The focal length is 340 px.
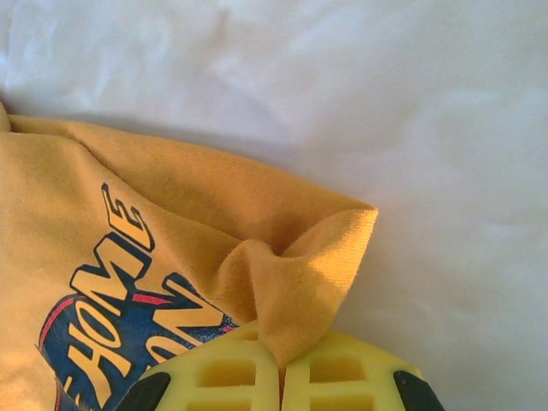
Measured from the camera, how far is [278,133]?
0.093 meters

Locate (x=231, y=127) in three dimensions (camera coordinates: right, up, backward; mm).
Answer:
(-13, 25, -102)

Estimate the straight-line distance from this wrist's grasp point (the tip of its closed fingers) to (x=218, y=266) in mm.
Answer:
25

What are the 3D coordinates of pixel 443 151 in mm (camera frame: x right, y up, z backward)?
(36, 12, -72)

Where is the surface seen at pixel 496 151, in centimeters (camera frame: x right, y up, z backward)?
(4.5, 1.1, -6.7)

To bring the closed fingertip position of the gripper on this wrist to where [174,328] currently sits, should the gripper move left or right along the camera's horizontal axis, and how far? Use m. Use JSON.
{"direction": "left", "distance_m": 0.033}

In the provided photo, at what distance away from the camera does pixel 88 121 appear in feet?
0.465

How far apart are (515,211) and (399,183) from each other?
0.076ft

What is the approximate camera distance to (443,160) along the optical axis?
7.2 cm

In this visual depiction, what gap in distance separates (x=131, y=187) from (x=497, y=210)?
0.104m

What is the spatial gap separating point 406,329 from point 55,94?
0.171 meters

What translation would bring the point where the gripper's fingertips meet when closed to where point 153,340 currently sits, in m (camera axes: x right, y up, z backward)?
(-0.041, -0.009, -0.020)

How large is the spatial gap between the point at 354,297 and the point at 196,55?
0.283 ft

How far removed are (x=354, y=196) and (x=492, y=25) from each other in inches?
1.73

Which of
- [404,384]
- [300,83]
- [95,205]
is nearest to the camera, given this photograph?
[404,384]

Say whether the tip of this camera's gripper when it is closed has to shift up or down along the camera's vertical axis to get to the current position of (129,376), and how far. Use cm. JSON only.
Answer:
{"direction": "down", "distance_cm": 2.5}

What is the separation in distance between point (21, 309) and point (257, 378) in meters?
0.143

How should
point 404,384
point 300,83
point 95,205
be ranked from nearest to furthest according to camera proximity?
point 404,384 → point 300,83 → point 95,205

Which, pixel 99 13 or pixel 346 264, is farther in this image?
pixel 99 13

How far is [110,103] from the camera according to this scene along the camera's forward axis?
131 millimetres

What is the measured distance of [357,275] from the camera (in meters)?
0.087

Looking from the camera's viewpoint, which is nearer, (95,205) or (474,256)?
(474,256)

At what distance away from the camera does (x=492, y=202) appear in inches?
2.69

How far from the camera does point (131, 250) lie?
11.4 centimetres

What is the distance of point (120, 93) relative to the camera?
0.418ft

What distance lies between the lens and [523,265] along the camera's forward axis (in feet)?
0.219
